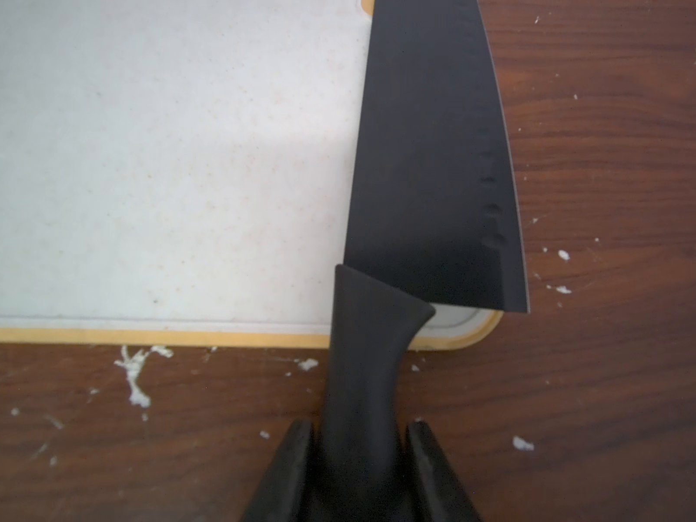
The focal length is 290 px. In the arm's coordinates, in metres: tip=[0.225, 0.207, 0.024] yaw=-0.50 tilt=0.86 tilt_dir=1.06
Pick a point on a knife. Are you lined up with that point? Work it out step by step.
Knife: pixel (429, 158)
Going straight down, the gripper lands at: (347, 427)
Gap right in the picture ≈ 0.034 m
Gap up in the picture ≈ 0.096 m
Picture right, in the arm's axes = (cos(yaw), sin(yaw)) = (cos(-0.50), sin(-0.50)) = (0.878, -0.479)
Picture up, in the arm's axes = (-sin(yaw), cos(yaw)) = (0.479, 0.878)
Move = gap right · picture right + gap up · picture up = 0.034 · (0.878, -0.479) + 0.096 · (0.479, 0.878) = (0.076, 0.068) m
Target = tip + move = (0.225, 0.207) + (0.076, 0.068) = (0.301, 0.275) m
Distance to move = √(0.076² + 0.068²) = 0.102 m
Lined up (within 0.02 m)? 0.102 ≥ 0.02, so no
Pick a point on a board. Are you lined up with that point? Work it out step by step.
Board: pixel (123, 158)
Going straight down, the gripper lands at: (347, 427)
Gap right in the picture ≈ -0.103 m
Gap up in the picture ≈ 0.101 m
Picture right, in the arm's axes = (cos(yaw), sin(yaw)) = (cos(-0.50), sin(-0.50)) = (0.878, -0.479)
Picture up, in the arm's axes = (-sin(yaw), cos(yaw)) = (0.479, 0.878)
Move = gap right · picture right + gap up · picture up = -0.103 · (0.878, -0.479) + 0.101 · (0.479, 0.878) = (-0.042, 0.138) m
Target = tip + move = (0.225, 0.207) + (-0.042, 0.138) = (0.183, 0.345) m
Distance to move = √((-0.042)² + 0.138²) = 0.144 m
Lined up (within 0.02 m)? 0.144 ≥ 0.02, so no
